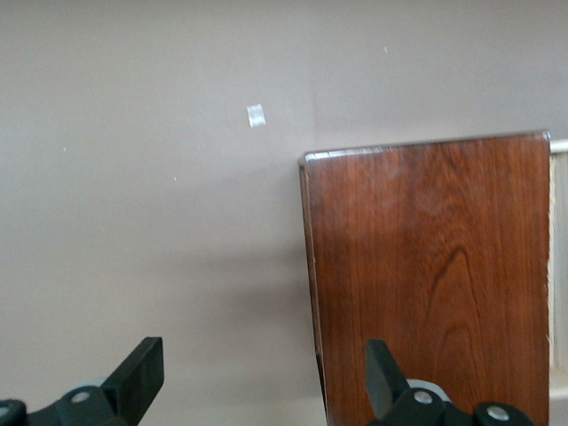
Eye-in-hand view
(1) camera to pixel (177, 277) distance pls
[inches]
Solution: Approximately 22.9 inches
(2) When you look at this picture and think about how far things are from the camera, which would you say is nearer, pixel (33, 262) or pixel (138, 377)?
Solution: Pixel (138, 377)
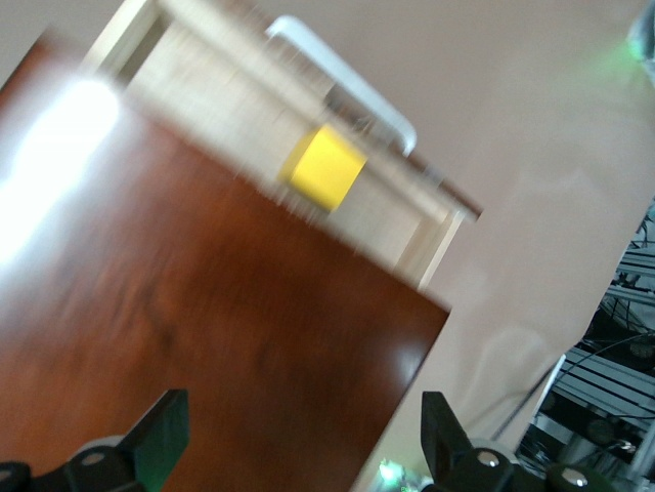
(3) camera to pixel (195, 195) distance pls
[inches]
Solution: Approximately 10.1 inches
(4) When you look at this picture and think about how far things are from the camera, which would you say is nearer, pixel (164, 136) or pixel (154, 21)?
Solution: Pixel (164, 136)
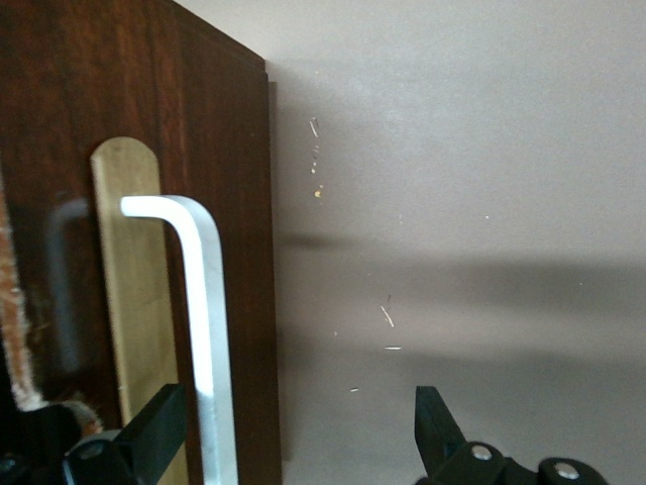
(5) camera to pixel (476, 93) distance pls
[inches]
Solution: Approximately 9.4 inches
